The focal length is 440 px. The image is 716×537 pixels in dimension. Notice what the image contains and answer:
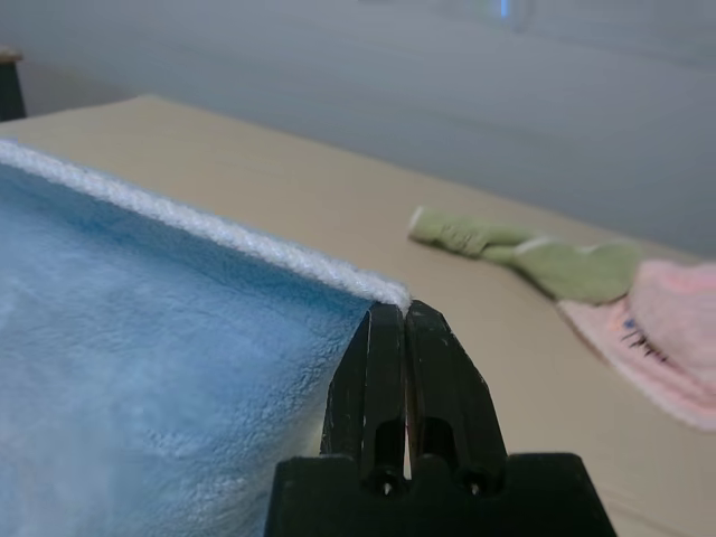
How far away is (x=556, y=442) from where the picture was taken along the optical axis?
1.223 ft

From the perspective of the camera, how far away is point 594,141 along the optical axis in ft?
3.13

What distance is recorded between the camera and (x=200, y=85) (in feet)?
4.03

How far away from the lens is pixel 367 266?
0.55m

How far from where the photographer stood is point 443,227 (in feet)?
1.99

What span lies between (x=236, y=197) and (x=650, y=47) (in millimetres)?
855

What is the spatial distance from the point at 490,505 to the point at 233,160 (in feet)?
2.56

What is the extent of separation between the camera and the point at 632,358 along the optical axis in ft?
1.56

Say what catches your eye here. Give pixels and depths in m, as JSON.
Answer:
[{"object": "green cloth", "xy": [527, 256], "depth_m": 0.569}, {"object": "pink cloth", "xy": [660, 336], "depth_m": 0.472}]

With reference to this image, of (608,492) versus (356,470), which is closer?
(356,470)

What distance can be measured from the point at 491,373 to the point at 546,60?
0.78 meters

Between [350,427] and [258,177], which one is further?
[258,177]

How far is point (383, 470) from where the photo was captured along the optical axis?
0.07 metres

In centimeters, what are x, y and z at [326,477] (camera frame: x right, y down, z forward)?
(-0.4, 3.1, 6.5)

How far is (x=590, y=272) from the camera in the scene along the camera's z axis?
55.4cm

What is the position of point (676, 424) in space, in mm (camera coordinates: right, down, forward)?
(314, 151, 419)

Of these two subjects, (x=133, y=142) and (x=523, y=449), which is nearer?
(x=523, y=449)

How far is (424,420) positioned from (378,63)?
108.1 centimetres
